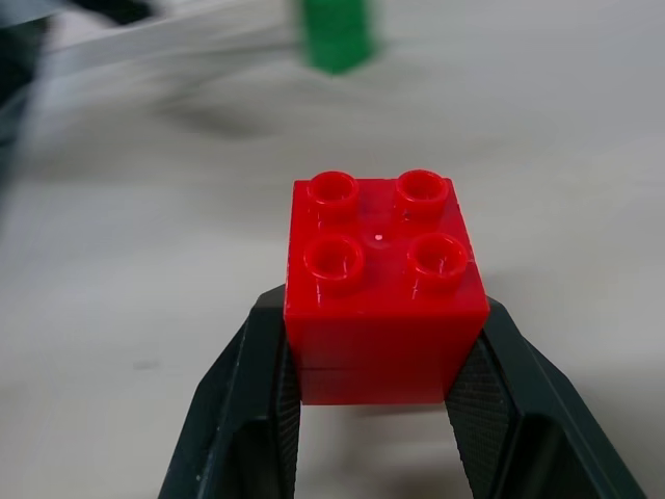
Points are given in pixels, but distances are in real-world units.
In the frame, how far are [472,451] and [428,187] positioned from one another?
0.156 feet

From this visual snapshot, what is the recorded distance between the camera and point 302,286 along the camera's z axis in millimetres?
68

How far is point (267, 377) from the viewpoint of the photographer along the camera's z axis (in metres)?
0.06

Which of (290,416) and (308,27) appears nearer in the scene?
(290,416)

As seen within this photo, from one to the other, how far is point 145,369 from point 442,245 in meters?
0.09

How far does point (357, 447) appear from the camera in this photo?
0.269ft

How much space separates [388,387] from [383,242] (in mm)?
28

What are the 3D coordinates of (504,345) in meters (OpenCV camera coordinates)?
(0.029, 0.016, 0.066)

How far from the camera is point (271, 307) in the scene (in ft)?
0.25

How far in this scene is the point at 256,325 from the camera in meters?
0.07

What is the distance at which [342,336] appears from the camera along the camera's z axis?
6.7cm

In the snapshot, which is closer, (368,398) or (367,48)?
(368,398)

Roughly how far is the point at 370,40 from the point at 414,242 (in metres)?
0.18

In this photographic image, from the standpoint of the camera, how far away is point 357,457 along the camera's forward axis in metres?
0.08

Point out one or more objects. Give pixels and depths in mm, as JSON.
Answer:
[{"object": "red cube", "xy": [384, 292], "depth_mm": 66}]

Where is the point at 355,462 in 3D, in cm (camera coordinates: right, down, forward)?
(0.6, 4.2, 8.0)

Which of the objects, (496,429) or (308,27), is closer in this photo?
(496,429)

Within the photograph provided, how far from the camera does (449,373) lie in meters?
0.07
